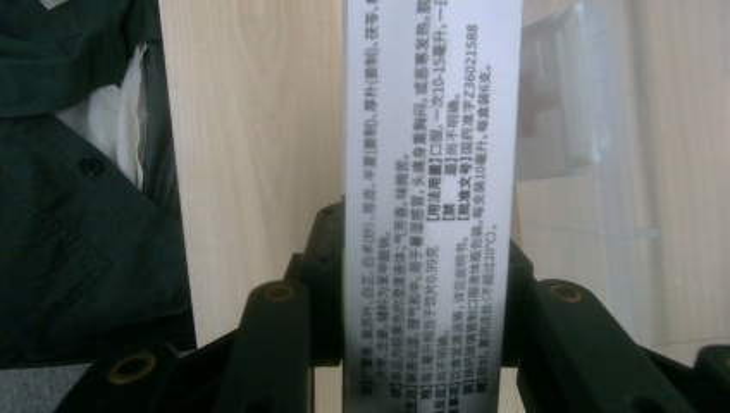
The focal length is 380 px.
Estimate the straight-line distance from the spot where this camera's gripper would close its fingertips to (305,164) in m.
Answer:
0.139

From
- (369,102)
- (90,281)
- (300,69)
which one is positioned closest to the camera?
(369,102)

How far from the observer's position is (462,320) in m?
0.069

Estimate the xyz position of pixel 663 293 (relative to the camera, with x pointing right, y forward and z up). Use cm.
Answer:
(20.1, 24.9, -5.9)

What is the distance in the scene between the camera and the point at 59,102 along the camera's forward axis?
29.3cm

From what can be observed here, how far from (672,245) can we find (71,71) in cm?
45.5

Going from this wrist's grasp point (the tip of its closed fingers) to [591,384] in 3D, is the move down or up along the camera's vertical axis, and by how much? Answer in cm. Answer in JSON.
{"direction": "down", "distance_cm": 1.8}

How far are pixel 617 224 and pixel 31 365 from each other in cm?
47.4

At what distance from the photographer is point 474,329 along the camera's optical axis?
0.070 meters

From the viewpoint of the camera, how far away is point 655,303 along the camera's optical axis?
24.9 cm

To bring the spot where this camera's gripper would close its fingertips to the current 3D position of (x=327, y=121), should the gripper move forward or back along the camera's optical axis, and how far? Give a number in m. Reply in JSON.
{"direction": "forward", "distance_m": 0.125}

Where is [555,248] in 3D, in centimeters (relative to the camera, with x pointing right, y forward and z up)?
(12.6, 24.5, -2.8)

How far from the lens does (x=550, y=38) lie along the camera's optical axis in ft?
0.501

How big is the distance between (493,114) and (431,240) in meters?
0.024

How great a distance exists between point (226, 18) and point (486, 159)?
0.228m

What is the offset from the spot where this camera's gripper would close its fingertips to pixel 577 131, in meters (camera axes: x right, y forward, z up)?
(0.076, 0.036, 0.036)

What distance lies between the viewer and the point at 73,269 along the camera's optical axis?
30.7 cm

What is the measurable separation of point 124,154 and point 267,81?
0.517ft

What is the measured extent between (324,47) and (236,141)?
82mm

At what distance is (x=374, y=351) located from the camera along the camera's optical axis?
0.229 ft

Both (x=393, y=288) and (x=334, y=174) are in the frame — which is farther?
(x=334, y=174)

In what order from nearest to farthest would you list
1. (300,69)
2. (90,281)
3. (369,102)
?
(369,102) < (300,69) < (90,281)

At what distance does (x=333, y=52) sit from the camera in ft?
0.773

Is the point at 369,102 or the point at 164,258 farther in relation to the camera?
the point at 164,258

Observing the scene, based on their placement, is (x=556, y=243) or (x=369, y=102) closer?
(x=369, y=102)

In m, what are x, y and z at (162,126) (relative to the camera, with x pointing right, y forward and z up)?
(-0.170, 0.315, 0.067)

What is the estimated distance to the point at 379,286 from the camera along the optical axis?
0.068m
